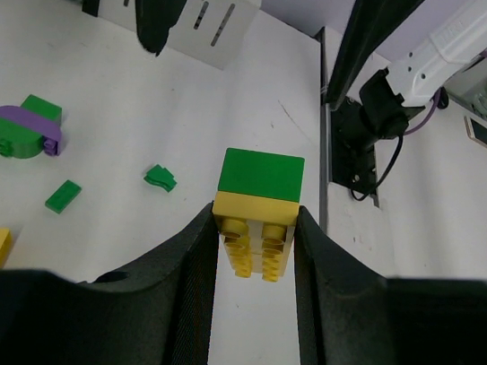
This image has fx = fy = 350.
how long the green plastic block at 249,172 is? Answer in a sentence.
I'd guess 1.2 inches.

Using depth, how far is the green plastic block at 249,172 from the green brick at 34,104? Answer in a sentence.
It comes to 12.7 inches.

